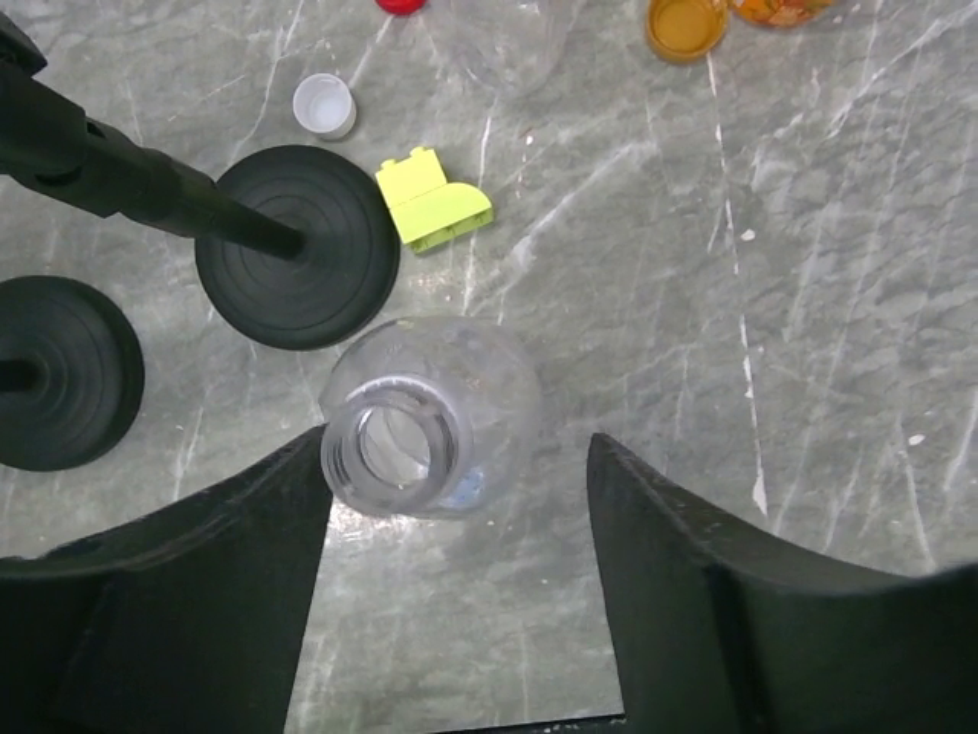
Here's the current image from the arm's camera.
[request] Suppose a depth sensor read the bottle @ 425,435 as exactly as far away as the white cap @ 324,106, and the reading for the white cap @ 324,106 was accurate. Was the reading for the bottle @ 425,435 too low or too high?
[reply] too high
[request] Suppose the white cap @ 324,106 gets flicked horizontally so it crosses the whole picture before leaving. Does it go left or right?
[reply] right
[request] Cropping away the upper part of the picture bit by bit, which of the white cap @ 324,106 or the bottle @ 425,435 is the last to remain?
[reply] the bottle
